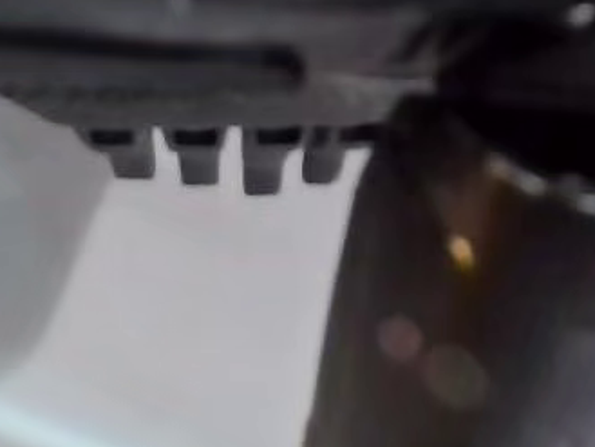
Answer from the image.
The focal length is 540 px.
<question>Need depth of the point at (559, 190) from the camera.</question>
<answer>~4.5 centimetres</answer>
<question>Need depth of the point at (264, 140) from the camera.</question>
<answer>~9.0 centimetres</answer>
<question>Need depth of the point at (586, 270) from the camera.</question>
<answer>~4.5 centimetres</answer>
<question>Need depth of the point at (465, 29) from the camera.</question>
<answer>~4.9 centimetres</answer>
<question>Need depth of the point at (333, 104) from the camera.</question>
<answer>~6.4 centimetres</answer>
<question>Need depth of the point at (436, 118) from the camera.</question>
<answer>~5.4 centimetres</answer>
